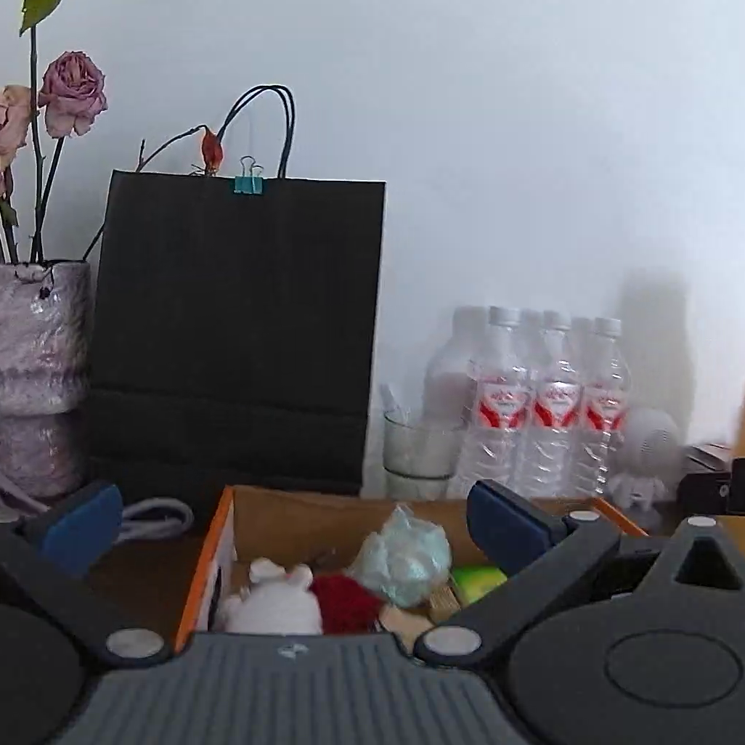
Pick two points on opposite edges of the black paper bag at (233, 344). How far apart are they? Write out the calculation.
Actual size ≈ 24.5 cm
Endpoints: (92, 333), (372, 356)
Apparent size = √((372 - 92)² + (356 - 333)²) = 281 px
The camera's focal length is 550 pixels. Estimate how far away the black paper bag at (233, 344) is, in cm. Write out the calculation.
Distance = focal length · actual size / apparent size = 550 · 24.5 / 281 = 48.0 cm
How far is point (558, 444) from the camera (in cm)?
51.5
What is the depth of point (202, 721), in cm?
4.4
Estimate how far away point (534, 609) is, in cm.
6.1
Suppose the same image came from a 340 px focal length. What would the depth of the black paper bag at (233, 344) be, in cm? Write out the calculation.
Distance = focal length · actual size / apparent size = 340 · 24.5 / 281 = 29.6 cm
